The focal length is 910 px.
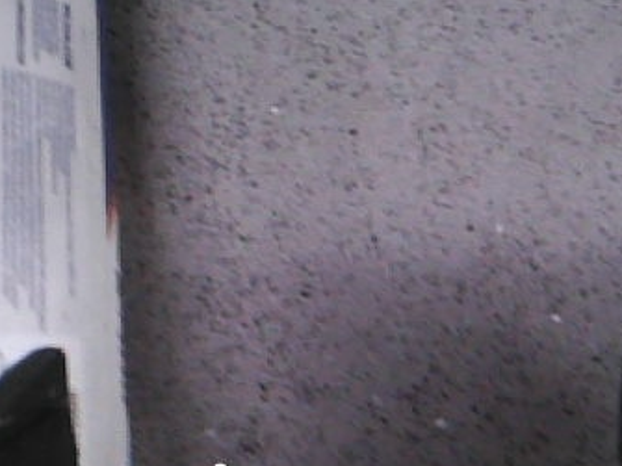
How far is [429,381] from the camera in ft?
0.910

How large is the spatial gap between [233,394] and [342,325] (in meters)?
0.038

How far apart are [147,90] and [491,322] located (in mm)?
135

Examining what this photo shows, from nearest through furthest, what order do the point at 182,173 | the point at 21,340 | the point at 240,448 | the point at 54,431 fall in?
the point at 54,431 → the point at 21,340 → the point at 240,448 → the point at 182,173

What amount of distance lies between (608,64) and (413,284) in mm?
106

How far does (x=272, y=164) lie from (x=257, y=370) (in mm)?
66

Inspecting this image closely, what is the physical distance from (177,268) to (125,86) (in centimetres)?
6.6

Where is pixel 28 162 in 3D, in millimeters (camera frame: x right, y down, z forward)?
(-70, -18, 228)

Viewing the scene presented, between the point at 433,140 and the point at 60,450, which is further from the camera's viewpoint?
the point at 433,140

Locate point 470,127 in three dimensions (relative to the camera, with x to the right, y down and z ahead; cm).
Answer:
(5.3, -3.5, 30.3)

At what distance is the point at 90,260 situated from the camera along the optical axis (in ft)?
0.766

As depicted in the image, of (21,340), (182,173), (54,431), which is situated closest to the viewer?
(54,431)

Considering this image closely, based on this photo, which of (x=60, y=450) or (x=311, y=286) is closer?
(x=60, y=450)

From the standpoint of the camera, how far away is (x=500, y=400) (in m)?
0.276

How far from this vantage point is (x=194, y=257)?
0.287 metres

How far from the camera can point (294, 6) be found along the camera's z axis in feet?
1.037

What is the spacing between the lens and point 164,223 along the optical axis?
291 mm

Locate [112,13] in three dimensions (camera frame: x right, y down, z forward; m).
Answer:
(-0.069, -0.076, 0.314)

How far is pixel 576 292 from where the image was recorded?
286 mm

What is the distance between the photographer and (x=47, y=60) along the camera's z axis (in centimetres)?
23.9

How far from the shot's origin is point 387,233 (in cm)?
29.1

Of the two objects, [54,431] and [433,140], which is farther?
[433,140]

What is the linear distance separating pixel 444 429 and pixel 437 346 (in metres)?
0.024
